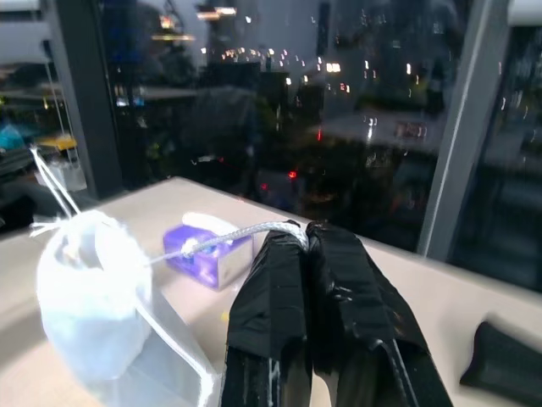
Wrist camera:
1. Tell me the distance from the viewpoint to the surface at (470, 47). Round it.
About 29 inches
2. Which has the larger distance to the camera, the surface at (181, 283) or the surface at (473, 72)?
The surface at (473, 72)
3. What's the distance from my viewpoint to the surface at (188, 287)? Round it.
About 21 inches
